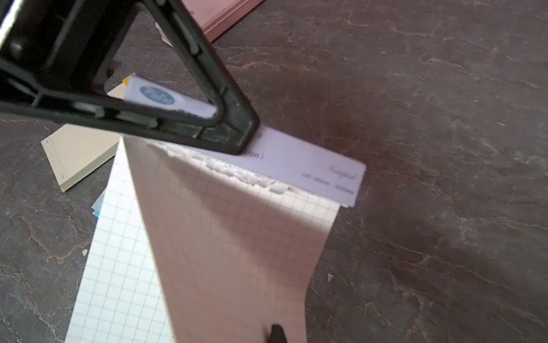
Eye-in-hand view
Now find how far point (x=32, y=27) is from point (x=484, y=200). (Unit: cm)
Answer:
30.7 centimeters.
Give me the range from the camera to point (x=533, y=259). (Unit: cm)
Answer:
23.1 centimeters.
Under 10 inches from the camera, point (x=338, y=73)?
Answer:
Nope.
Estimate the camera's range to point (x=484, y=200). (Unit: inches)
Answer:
10.2 inches.
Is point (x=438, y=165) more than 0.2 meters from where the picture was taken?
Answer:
Yep.
